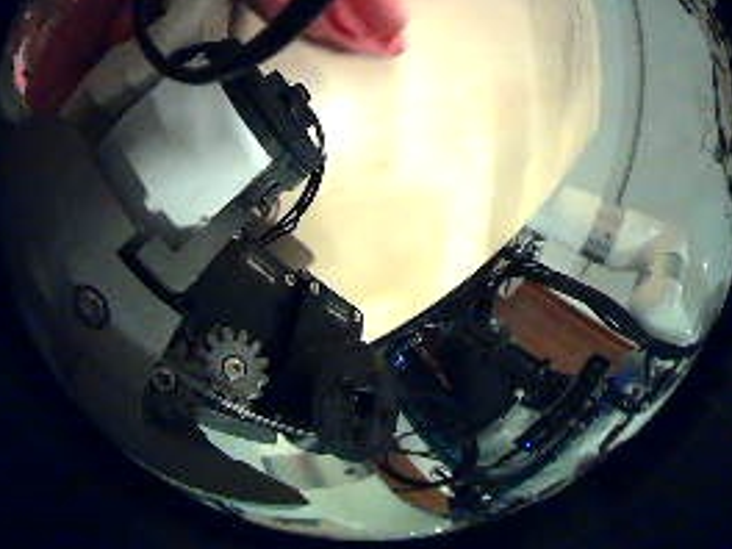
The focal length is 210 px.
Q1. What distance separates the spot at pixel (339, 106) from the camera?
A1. 5.6 cm

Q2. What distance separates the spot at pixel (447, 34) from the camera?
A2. 4.5 cm

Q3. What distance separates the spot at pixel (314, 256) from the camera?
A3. 10.1 cm

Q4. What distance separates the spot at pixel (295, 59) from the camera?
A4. 3.9 cm

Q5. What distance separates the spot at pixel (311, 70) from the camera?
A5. 4.3 cm

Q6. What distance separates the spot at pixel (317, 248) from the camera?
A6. 9.8 cm

